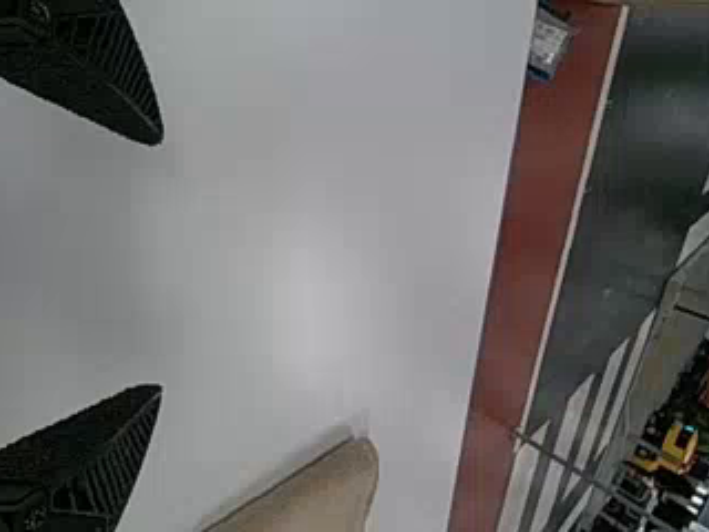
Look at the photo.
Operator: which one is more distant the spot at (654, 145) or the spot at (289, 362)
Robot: The spot at (654, 145).
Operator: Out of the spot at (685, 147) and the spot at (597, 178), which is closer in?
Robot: The spot at (597, 178).
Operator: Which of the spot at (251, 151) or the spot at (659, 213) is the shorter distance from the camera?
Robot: The spot at (251, 151).
